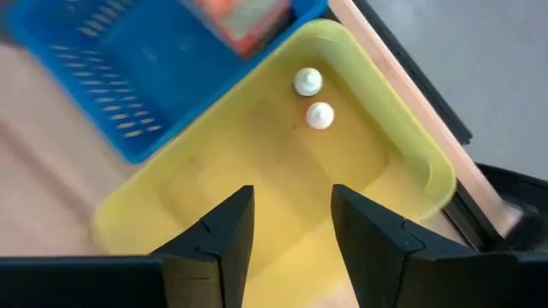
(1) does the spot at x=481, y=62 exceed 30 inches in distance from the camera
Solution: Yes
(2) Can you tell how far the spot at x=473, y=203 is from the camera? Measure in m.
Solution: Around 0.20 metres
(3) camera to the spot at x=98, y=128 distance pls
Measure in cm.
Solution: Around 16 centimetres
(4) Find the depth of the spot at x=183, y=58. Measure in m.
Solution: Around 0.22 metres
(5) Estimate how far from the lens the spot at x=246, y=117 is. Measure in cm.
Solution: Around 22 centimetres
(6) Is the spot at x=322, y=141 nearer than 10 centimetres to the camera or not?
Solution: No
